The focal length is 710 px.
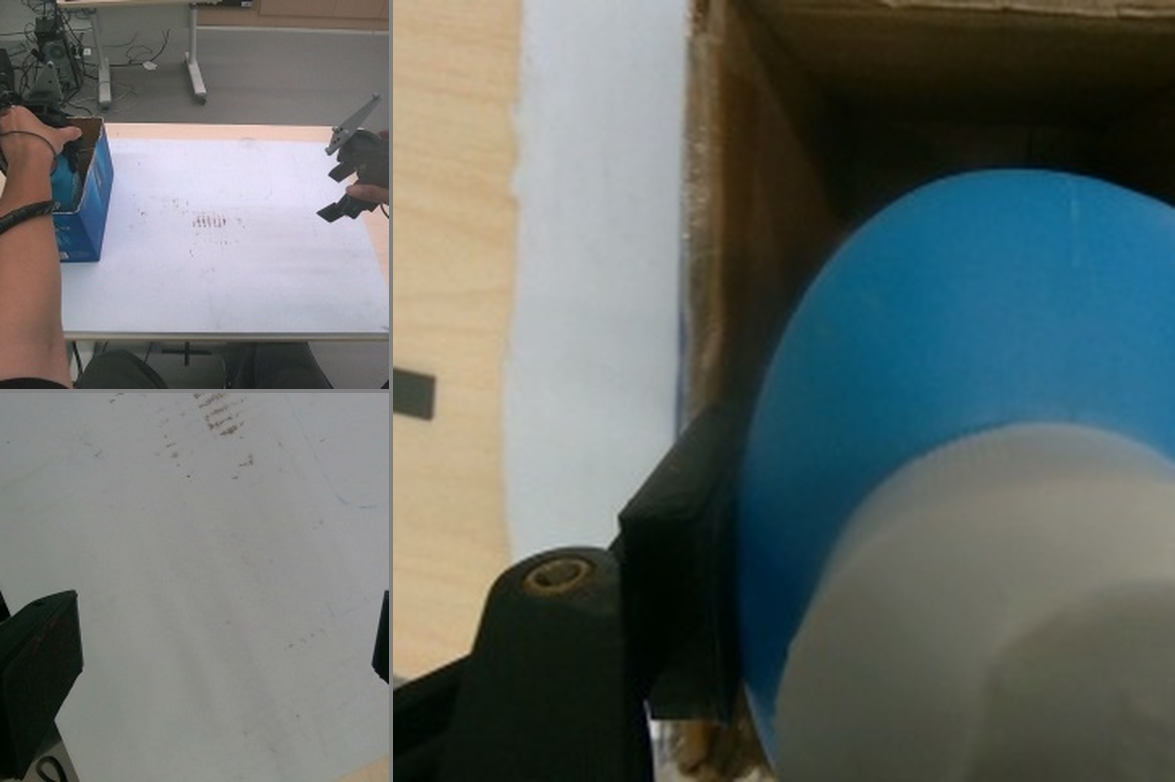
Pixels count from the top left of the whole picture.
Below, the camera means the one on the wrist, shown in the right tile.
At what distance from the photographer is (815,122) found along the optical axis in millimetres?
199

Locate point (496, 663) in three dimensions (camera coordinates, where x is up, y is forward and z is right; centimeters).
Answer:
(-2.6, 7.3, -2.7)

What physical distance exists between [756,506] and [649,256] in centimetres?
22.8

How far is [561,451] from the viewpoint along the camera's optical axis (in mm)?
333

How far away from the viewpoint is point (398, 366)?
35.7cm

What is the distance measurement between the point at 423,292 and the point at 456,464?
0.08 metres

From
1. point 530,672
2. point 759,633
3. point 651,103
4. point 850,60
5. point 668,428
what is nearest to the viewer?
point 530,672

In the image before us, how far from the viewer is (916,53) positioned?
0.15 m

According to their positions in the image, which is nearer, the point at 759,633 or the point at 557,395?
the point at 759,633

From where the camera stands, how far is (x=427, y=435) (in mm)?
361

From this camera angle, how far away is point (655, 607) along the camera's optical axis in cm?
9.0

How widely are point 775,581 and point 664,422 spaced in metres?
0.23

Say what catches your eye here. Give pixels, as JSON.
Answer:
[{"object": "white cap", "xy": [1023, 489]}]

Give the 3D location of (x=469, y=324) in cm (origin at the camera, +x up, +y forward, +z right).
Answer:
(3.0, 34.4, -13.8)

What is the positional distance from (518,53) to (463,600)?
255mm

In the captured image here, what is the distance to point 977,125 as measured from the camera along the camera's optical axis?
0.822 feet

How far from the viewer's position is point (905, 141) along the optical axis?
10.42 inches
